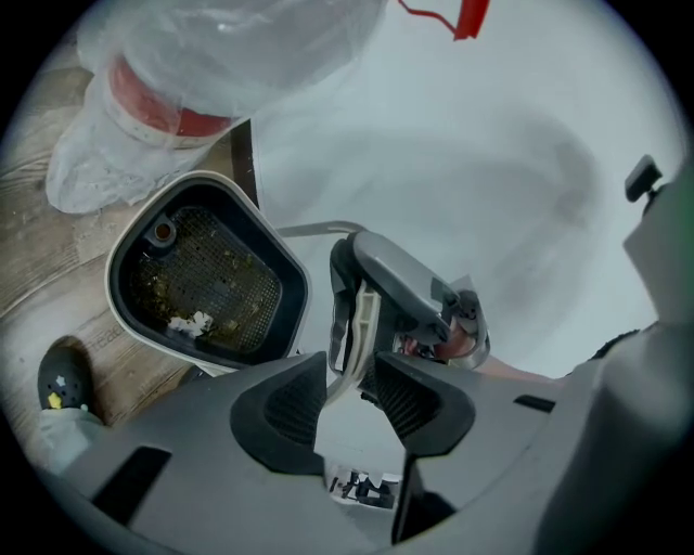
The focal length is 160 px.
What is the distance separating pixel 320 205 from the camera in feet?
1.103

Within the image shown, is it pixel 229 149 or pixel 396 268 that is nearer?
pixel 396 268

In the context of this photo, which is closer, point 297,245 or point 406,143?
point 406,143

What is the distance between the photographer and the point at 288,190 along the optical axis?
33.9 centimetres

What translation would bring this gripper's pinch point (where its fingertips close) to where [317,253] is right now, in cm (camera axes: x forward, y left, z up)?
(27.1, 8.1, 11.0)

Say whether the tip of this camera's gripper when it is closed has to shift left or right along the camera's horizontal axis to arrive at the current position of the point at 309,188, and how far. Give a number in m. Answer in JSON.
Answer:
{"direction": "left", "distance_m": 0.092}

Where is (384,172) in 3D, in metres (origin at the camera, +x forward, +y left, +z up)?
(0.280, -0.070, 0.200)

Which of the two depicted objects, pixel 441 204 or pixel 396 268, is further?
pixel 441 204

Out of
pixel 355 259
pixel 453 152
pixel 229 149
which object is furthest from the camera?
pixel 229 149

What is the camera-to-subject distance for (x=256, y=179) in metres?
0.339

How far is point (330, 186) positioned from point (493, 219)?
33.9cm

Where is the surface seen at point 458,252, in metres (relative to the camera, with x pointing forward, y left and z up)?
(0.295, -0.225, 0.051)

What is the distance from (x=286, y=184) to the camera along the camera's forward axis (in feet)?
1.102

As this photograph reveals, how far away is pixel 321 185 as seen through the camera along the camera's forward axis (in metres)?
0.319

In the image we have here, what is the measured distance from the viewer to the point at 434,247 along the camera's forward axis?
1.006ft

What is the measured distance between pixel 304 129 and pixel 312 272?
0.334 m

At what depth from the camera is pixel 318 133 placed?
0.905 feet

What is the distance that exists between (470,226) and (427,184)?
11.6cm

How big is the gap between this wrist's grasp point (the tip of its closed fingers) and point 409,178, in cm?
30.9

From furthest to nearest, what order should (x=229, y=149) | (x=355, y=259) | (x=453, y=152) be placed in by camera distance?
(x=229, y=149) > (x=453, y=152) > (x=355, y=259)

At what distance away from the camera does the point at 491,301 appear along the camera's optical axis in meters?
0.306

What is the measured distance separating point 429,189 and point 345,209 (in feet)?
0.564

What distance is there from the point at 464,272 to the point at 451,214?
0.414ft

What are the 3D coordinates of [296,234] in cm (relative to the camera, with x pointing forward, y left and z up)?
(37.5, 12.3, 10.1)

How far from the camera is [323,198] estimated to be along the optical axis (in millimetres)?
329

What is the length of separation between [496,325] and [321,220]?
500 millimetres
